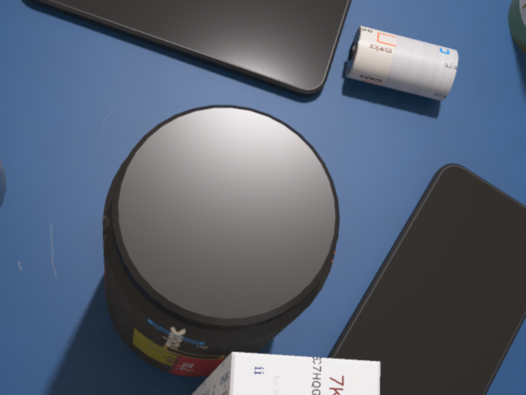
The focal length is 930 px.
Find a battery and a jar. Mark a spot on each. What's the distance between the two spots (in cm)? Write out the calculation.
Battery: pixel (402, 63), depth ≈ 45.2 cm
Jar: pixel (215, 237), depth ≈ 29.9 cm
Difference in the image plane ≈ 11.3 cm
Depth difference = 45.2 - 29.9 = 15.3 cm
Total distance = √(difference in the image plane² + depth difference²) = √(11.3² + 15.3²) = 19.0 cm
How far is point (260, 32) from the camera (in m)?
0.463
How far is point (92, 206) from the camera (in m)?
0.434
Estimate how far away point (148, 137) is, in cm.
30.5
